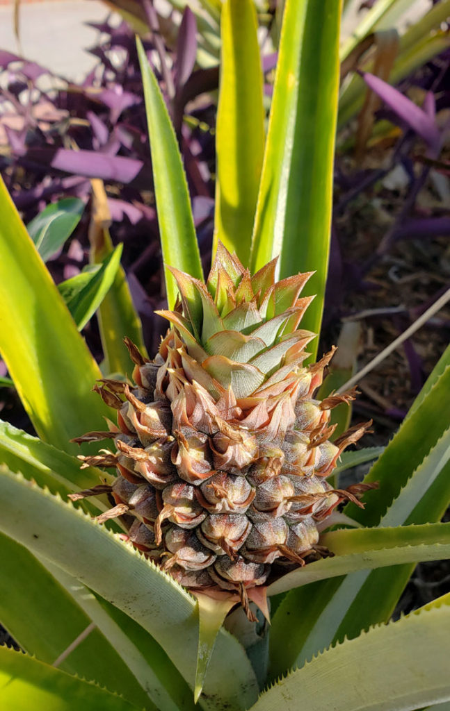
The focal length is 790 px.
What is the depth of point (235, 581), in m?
0.354
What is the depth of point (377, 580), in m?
0.422
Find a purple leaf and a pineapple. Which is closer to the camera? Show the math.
Purple leaf: pixel (92, 165), depth ≈ 62.1 cm
Pineapple: pixel (227, 435), depth ≈ 33.2 cm
Depths: 33.2 < 62.1
Closer to the camera: pineapple
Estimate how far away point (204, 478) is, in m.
0.338
